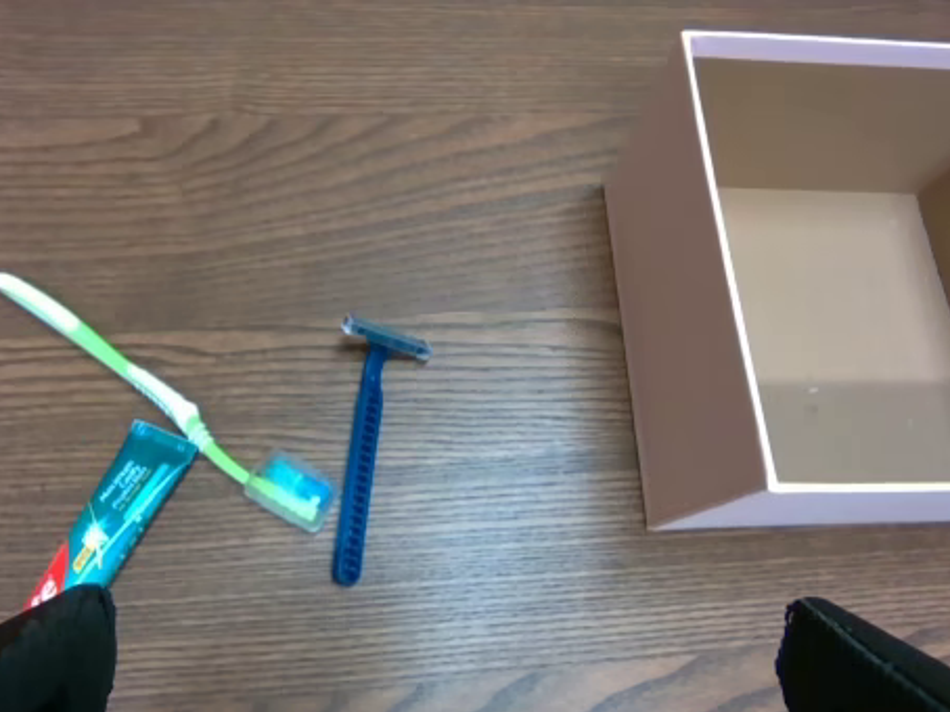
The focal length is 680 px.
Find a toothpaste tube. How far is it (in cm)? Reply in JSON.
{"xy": [153, 459], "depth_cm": 28.3}
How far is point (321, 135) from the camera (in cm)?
35.7
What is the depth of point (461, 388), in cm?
31.7
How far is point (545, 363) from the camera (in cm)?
32.6
